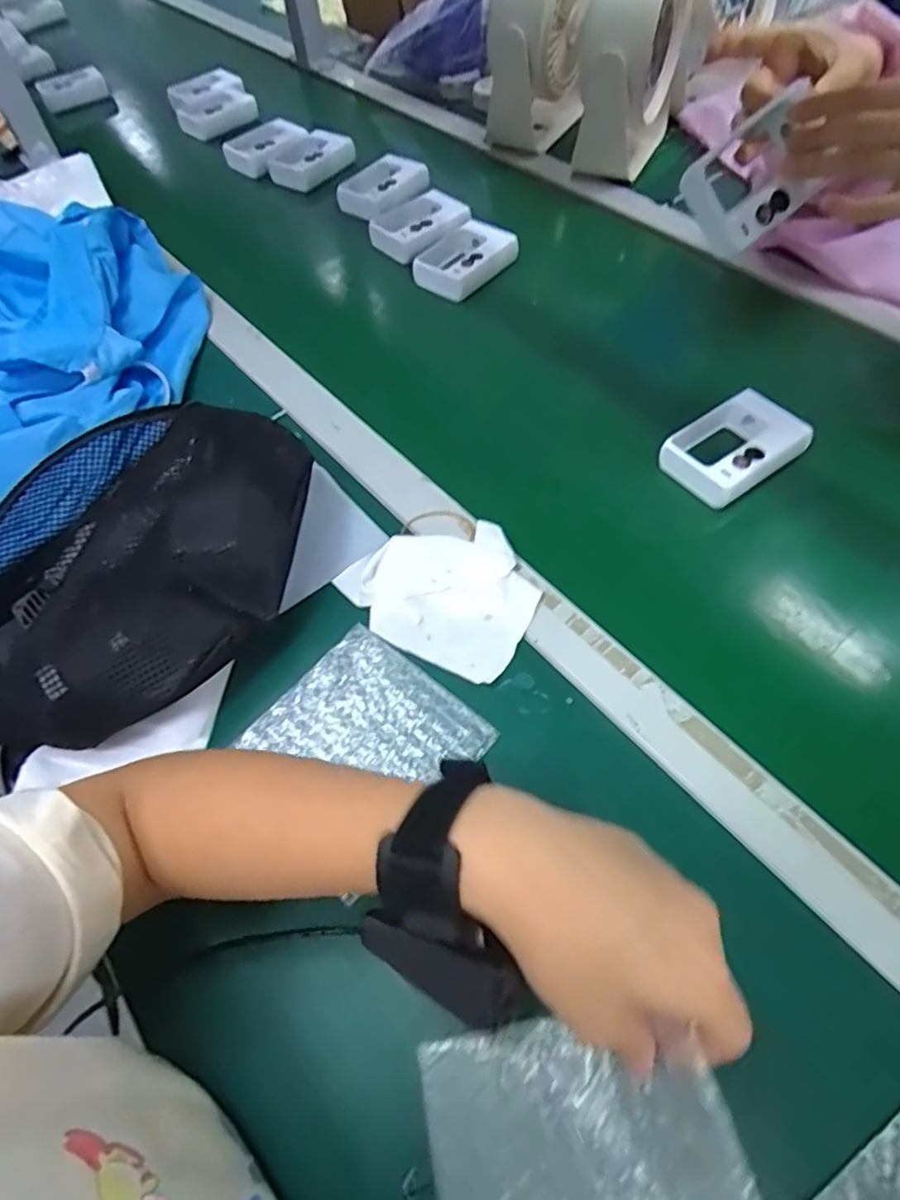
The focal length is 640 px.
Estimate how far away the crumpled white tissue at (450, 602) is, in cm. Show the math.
Edge pixels: (394, 536), (503, 672)
Physical size ≈ 12.2 cm
Size in the image = sqrt((503 - 394)^2 + (672 - 536)^2) = 174 px
Depth = focal length * physical size / size in the image = 640 * 12.2 / 174 = 44.9 cm
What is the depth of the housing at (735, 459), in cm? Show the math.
Edge pixels: (680, 485), (788, 411)
Physical size ≈ 10.2 cm
Size in the image = sqrt((788 - 680)^2 + (485 - 411)^2) = 131 px
Depth = focal length * physical size / size in the image = 640 * 10.2 / 131 = 49.8 cm
